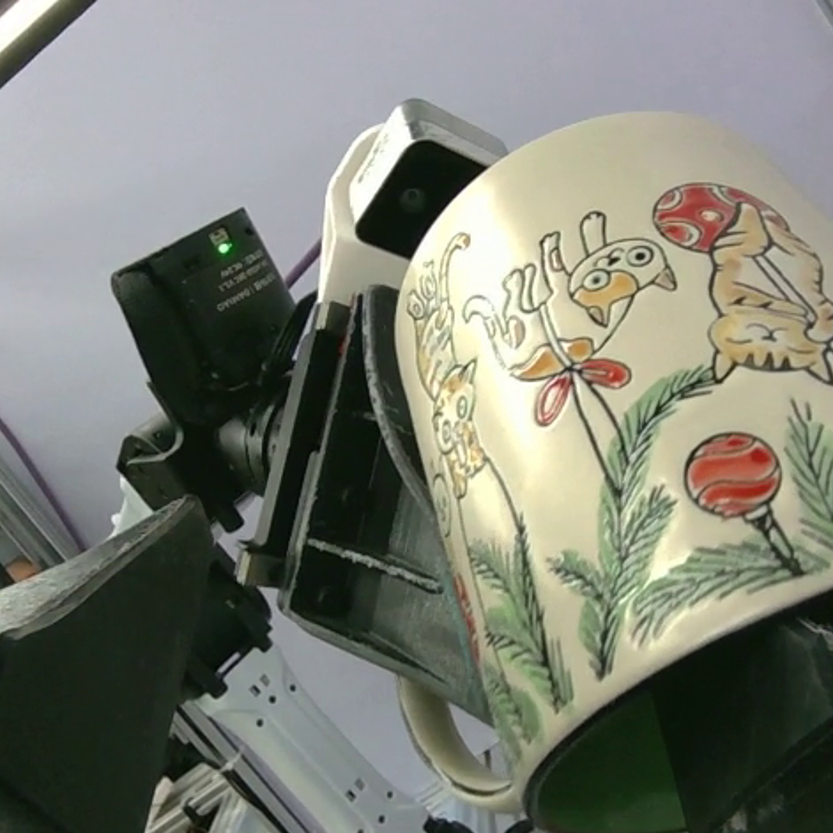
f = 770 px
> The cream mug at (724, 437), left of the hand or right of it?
right
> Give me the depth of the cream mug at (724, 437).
~0.103m
